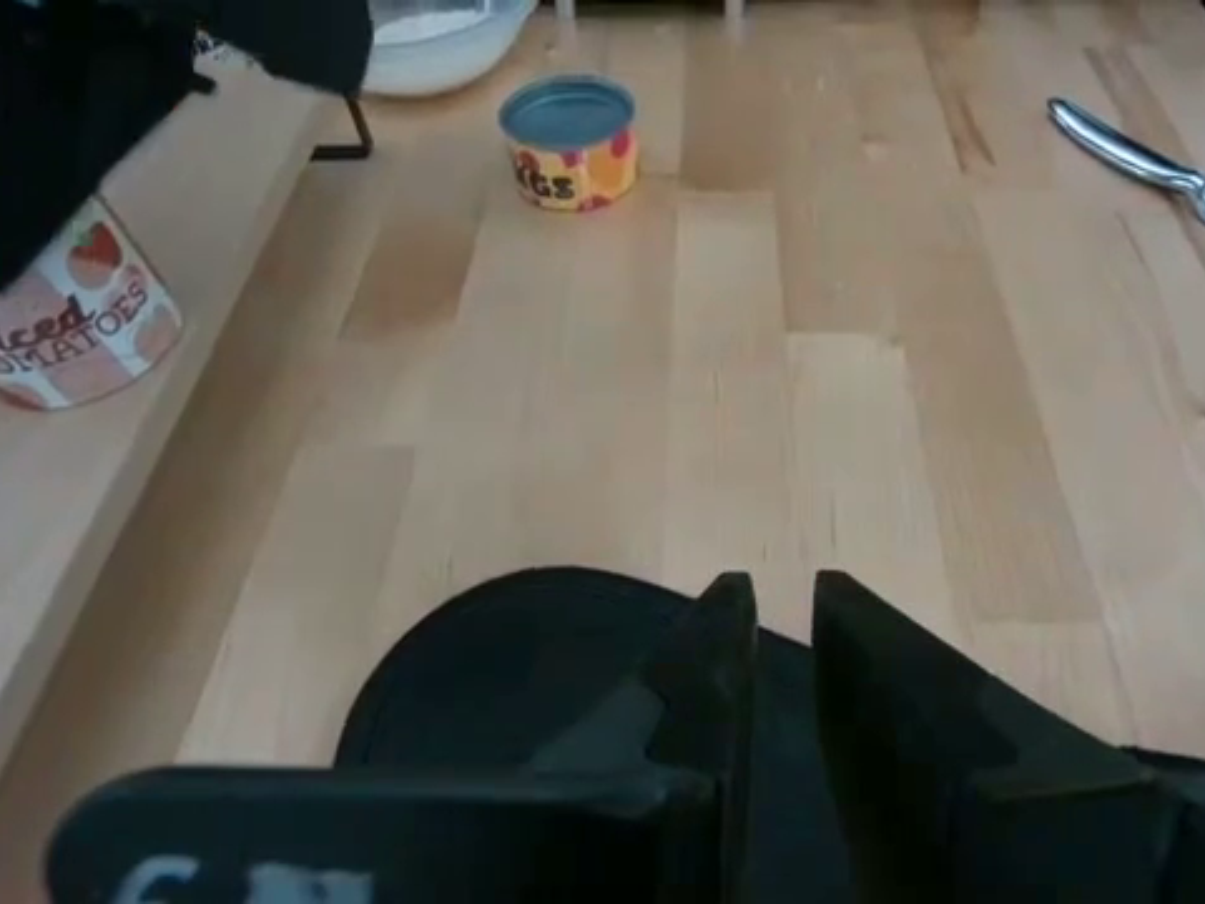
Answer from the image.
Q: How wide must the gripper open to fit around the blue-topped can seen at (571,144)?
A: 5.7 cm
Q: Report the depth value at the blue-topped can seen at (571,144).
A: 36.7 cm
